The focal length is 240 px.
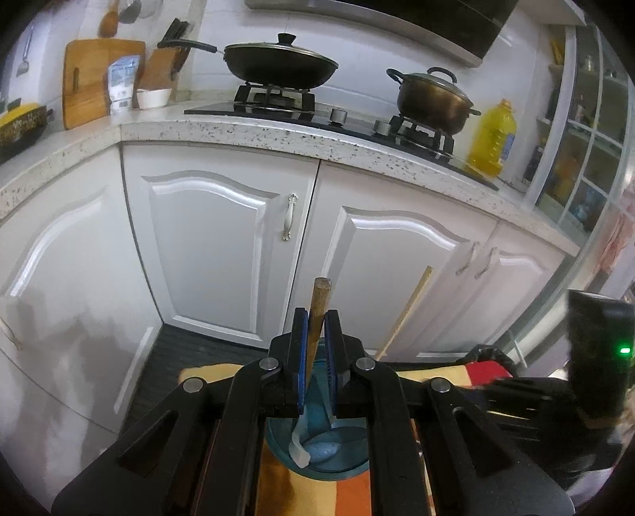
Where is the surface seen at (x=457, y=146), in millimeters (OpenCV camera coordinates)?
(623, -491, 848)

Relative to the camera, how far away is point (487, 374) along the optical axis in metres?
0.353

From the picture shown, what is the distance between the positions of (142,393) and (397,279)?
0.870 m

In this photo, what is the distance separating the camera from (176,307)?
70.6cm

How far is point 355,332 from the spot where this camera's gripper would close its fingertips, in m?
0.638

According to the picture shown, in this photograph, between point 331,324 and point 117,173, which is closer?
point 331,324

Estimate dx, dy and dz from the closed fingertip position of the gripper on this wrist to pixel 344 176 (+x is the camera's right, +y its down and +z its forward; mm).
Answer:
(56, -188, 299)

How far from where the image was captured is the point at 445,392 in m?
0.060

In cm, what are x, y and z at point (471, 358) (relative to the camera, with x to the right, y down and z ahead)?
(56.5, 35.4, 69.2)

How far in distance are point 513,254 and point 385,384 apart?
70.3 cm

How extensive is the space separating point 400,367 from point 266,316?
0.570 meters

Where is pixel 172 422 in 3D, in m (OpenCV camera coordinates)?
(-0.041, 0.048, 0.051)

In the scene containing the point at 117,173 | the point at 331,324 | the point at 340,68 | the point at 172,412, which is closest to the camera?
the point at 172,412

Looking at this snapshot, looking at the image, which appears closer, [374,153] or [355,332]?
[374,153]

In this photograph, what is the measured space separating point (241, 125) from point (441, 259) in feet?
1.701

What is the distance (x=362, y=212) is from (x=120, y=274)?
2.004 feet

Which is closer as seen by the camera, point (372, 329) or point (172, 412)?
point (172, 412)

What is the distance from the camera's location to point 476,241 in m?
0.500

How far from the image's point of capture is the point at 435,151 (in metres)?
0.576

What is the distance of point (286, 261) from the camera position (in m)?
0.557

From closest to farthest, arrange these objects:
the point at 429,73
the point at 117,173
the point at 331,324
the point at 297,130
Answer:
the point at 331,324
the point at 297,130
the point at 117,173
the point at 429,73

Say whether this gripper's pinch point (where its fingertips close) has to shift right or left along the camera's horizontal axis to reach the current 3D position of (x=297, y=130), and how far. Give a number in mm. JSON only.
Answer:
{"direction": "left", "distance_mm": 26}

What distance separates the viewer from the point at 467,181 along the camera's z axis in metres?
0.396

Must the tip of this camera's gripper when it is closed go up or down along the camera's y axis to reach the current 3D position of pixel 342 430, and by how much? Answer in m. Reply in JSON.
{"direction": "down", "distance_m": 0.120}

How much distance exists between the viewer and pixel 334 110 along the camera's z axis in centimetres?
44.1

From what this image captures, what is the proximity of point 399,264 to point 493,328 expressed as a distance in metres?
0.594

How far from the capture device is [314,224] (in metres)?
0.496
